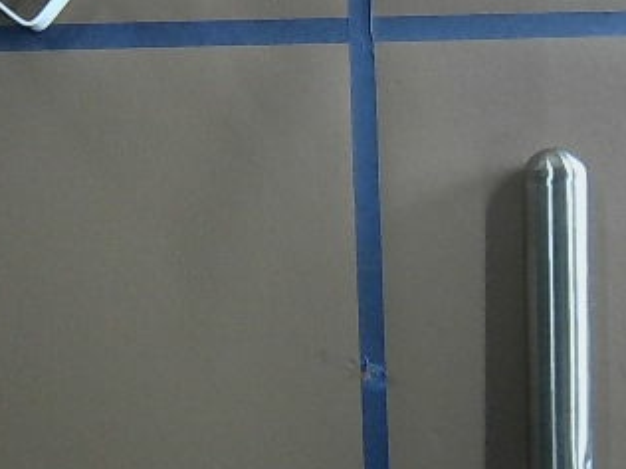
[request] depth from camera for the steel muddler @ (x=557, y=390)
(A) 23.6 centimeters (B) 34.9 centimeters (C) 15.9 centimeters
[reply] (B) 34.9 centimeters
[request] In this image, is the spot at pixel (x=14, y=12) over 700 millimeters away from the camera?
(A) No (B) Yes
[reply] (A) No
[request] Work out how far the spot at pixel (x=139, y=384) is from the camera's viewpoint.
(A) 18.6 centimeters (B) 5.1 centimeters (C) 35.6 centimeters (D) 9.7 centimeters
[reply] (C) 35.6 centimeters
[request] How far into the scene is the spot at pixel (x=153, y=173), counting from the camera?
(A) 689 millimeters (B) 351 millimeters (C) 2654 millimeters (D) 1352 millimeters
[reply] (B) 351 millimeters
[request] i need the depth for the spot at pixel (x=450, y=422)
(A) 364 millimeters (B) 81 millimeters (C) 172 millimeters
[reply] (A) 364 millimeters
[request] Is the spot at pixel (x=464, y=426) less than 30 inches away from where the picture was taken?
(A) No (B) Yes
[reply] (B) Yes
